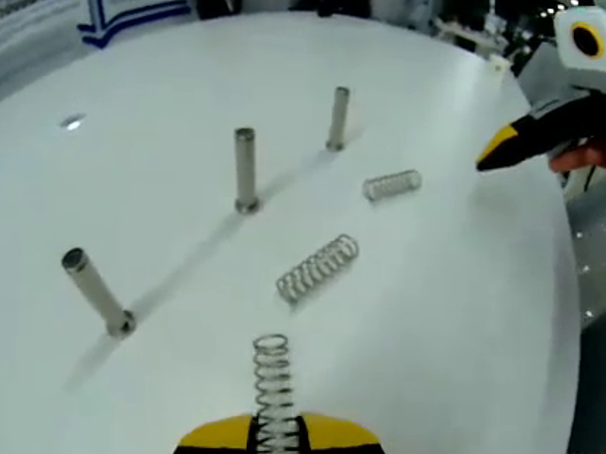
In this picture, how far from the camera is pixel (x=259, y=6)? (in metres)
1.287

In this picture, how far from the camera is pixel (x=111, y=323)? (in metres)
0.127

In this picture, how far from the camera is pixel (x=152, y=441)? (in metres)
0.101

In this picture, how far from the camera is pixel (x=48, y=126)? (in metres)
0.318

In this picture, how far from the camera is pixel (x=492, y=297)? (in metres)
0.179

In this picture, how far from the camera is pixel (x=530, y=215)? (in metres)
0.256

